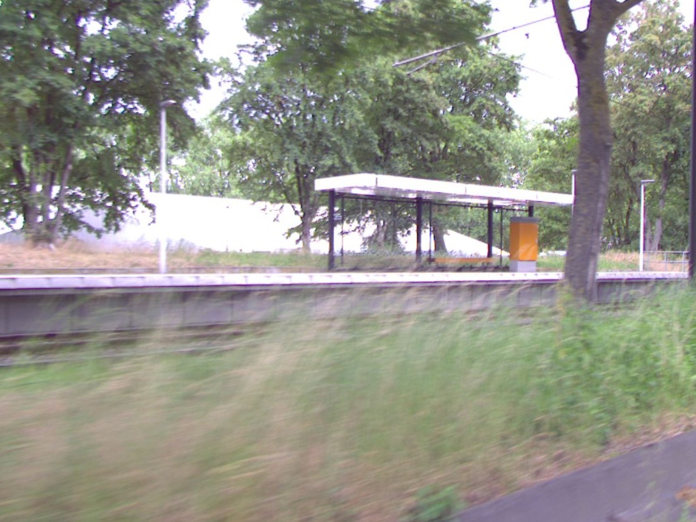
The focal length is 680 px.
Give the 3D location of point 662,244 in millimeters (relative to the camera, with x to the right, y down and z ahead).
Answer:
(17067, -856, 36364)

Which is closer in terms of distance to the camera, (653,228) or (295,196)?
(295,196)

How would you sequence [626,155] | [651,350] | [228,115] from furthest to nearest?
[626,155] > [228,115] > [651,350]

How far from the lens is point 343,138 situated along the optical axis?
878 inches

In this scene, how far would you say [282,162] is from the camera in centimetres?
2451

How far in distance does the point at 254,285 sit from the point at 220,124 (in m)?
6.98

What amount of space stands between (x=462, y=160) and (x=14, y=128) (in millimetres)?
20103

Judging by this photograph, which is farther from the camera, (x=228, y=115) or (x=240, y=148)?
(x=240, y=148)

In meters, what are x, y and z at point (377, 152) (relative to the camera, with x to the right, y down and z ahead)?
(1.10, -3.83, 24.85)

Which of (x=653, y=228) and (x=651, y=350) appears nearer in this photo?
(x=651, y=350)

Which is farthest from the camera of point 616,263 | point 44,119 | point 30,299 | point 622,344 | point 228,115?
point 616,263

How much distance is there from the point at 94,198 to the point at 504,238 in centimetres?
1486

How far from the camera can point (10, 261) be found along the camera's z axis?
15668 millimetres

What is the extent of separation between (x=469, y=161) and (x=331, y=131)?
14.4 m

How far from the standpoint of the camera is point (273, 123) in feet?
74.2

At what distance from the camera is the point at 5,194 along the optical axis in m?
23.1

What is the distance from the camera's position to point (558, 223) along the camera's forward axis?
33.6 meters

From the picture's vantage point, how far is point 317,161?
2275 cm

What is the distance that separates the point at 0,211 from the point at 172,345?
20.4 meters

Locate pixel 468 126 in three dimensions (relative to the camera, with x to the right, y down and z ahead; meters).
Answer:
(5.26, -5.66, 29.42)

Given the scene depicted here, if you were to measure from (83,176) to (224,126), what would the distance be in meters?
5.10

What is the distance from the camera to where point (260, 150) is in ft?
83.9

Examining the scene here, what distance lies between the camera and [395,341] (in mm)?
4845
